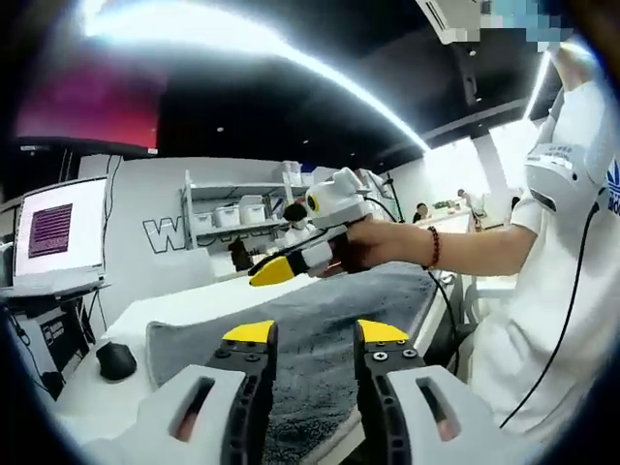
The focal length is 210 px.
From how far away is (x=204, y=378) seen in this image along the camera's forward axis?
5.2cm

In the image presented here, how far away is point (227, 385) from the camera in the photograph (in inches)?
1.99

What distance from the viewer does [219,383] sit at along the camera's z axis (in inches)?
2.00
